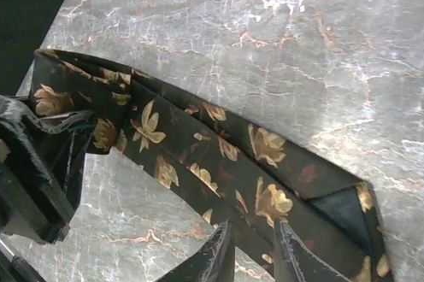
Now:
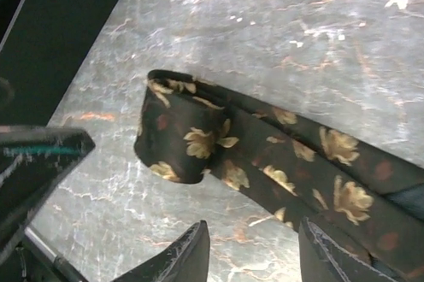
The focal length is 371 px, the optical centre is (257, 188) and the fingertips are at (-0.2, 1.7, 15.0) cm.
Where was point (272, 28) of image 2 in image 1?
[229, 2]
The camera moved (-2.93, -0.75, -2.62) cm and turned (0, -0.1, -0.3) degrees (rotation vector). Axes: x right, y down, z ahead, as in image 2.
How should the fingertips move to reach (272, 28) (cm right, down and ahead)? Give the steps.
Match in image 1: (229, 2)
Lens distortion: small
With the camera's turn undone = (229, 2) rotated by (0, 0.1, 0.3) degrees = (231, 2)
Shift in x = 231 - 272 = -41 px
Pixels from centre = 231 - 257 = -26 px
Depth = (focal length * move right - pixels from centre * move ahead) / shift = (371 * (-2.93) - (-26) * (-2.62)) / (-41) = (-1087.03 - 68.12) / (-41) = -1155.15 / (-41) = 28.2 cm
Right of the camera = (x - centre x) * depth / focal length = (272 - 257) * 28.2 / 371 = 1.1 cm
Down from the camera = (y - centre y) * depth / focal length = (28 - 188) * 28.2 / 371 = -12.2 cm
From the fingertips = (right, down, depth) - fingertips = (1.1, -12.2, 28.2) - (-0.2, 1.7, 15.0) = (1.3, -13.9, 13.2) cm
Between the fingers? no
